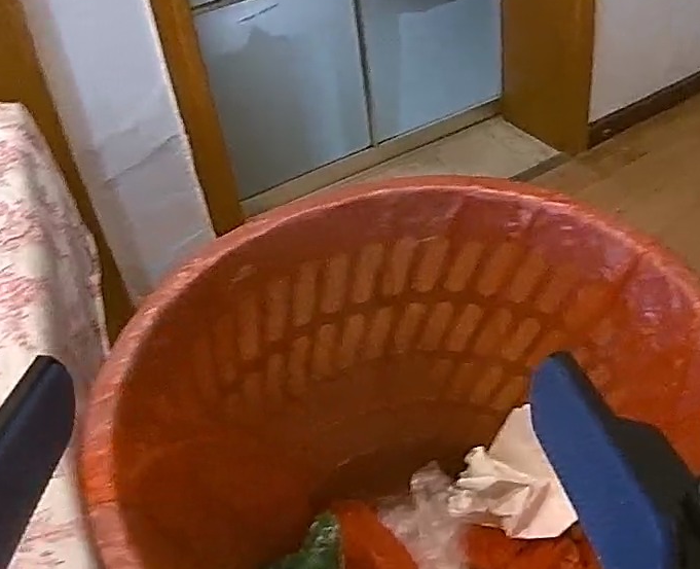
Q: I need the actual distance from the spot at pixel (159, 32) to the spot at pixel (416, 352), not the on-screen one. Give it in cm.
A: About 75.9cm.
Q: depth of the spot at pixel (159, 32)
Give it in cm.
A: About 91.9cm.
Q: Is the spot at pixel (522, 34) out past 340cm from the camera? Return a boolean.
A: False
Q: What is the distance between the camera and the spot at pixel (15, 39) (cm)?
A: About 79.9cm.
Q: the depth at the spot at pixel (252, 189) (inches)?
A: About 61.4in.
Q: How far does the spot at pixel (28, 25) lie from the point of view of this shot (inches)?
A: About 31.8in.
